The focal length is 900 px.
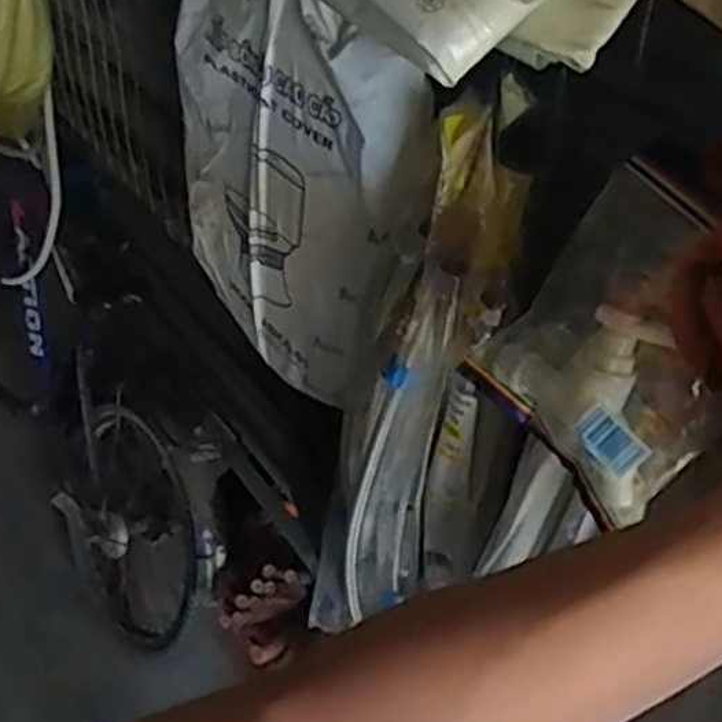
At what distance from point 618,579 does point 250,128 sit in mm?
570

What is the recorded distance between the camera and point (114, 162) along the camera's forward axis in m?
1.42

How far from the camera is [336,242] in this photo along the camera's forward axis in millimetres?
753

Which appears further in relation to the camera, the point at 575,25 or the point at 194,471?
the point at 194,471

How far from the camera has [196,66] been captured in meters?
0.83

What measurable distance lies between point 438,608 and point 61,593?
5.451ft

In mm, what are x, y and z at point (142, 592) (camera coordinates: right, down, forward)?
(-426, 447, 1762)

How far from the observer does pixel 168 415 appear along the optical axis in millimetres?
1657

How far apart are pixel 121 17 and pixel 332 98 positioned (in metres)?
0.59

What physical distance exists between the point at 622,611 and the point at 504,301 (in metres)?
0.30

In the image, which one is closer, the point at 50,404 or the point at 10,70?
the point at 10,70

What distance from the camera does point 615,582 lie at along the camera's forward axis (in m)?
0.34

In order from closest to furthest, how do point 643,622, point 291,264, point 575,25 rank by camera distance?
point 643,622 → point 575,25 → point 291,264

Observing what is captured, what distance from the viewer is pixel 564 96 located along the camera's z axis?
555 mm

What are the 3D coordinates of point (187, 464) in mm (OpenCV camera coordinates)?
(-280, 165, 1445)

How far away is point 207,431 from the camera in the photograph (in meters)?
1.63

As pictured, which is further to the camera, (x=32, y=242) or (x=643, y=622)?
(x=32, y=242)

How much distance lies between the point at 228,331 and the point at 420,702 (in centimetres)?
124.1

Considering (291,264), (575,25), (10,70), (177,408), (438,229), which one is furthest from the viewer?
(177,408)

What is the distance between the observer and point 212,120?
0.85 meters

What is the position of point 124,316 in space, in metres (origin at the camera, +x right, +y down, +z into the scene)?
(-0.444, -0.084, 1.657)

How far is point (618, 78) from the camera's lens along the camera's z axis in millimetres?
516

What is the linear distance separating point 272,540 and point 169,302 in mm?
461
